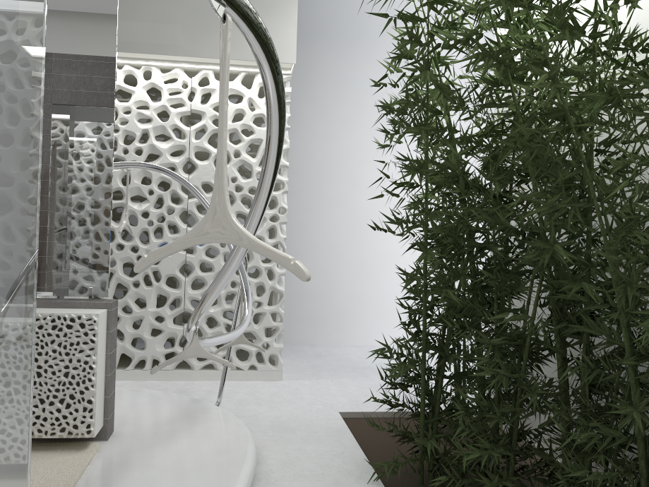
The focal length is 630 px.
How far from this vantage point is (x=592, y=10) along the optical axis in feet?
13.0

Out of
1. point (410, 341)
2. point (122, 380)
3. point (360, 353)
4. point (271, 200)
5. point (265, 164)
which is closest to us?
point (265, 164)

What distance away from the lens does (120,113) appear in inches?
241

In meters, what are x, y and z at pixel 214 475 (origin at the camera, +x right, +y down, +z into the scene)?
(-0.59, 1.23, 3.33)

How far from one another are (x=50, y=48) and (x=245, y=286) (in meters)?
2.11

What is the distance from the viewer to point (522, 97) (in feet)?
9.59

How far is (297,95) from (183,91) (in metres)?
2.70

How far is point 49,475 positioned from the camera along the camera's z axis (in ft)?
10.5

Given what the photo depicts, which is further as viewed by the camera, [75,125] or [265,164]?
[75,125]

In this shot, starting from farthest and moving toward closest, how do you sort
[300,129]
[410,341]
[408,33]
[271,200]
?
[300,129]
[271,200]
[410,341]
[408,33]

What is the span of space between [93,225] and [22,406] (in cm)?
187

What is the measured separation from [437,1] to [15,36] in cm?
215

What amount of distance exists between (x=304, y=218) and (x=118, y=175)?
310 cm

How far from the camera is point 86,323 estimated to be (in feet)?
11.7

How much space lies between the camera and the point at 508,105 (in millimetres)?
3150

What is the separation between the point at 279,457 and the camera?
13.4 feet

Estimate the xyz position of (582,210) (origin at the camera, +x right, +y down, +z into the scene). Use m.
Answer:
(1.25, -0.16, 3.05)

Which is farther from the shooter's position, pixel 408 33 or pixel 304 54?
pixel 304 54

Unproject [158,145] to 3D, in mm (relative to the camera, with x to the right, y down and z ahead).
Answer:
(-1646, -977, 6179)

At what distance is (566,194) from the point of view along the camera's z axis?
9.42 feet

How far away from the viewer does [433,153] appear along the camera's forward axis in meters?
3.38

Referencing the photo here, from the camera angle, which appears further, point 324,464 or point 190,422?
point 190,422

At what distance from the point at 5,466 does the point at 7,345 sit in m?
0.41
